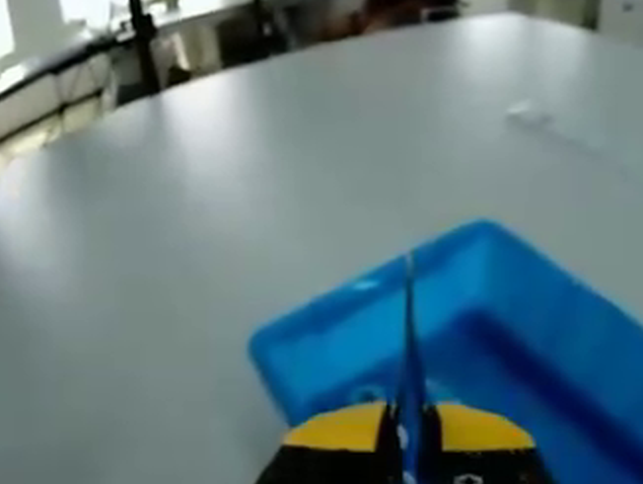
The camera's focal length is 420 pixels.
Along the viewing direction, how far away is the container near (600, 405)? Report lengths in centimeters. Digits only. 14.7
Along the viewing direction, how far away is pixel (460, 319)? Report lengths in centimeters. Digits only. 20.6
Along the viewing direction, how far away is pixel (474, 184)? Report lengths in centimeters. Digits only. 31.1
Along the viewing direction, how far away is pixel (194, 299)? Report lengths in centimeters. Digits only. 26.0
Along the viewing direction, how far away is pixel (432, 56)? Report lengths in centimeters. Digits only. 59.9
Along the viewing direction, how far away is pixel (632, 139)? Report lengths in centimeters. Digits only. 33.3
